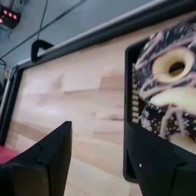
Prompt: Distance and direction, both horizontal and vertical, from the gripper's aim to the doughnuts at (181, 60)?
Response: 7.7 cm right, 3.3 cm up

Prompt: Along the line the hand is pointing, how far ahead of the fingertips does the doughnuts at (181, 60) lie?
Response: 6.3 cm

